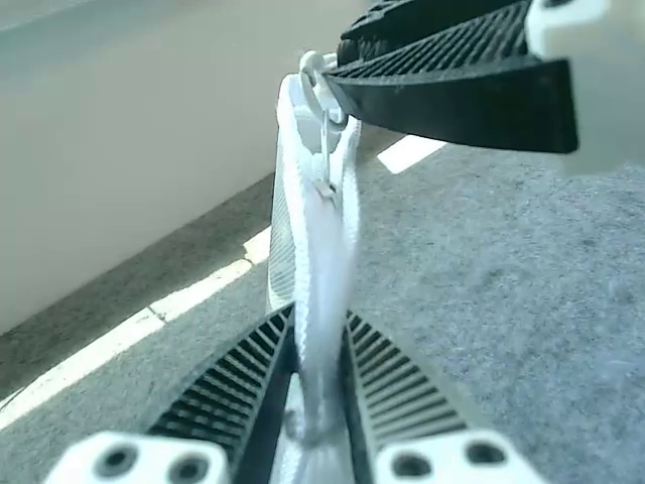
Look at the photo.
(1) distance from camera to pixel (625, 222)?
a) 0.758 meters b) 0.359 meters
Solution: b)
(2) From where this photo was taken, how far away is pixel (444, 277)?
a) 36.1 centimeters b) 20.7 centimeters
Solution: a)
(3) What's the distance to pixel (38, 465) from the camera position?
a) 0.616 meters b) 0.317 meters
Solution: b)
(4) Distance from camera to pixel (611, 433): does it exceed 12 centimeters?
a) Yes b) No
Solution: a)
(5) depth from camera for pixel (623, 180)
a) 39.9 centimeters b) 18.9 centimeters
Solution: a)
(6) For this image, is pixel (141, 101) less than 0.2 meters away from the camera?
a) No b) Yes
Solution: a)
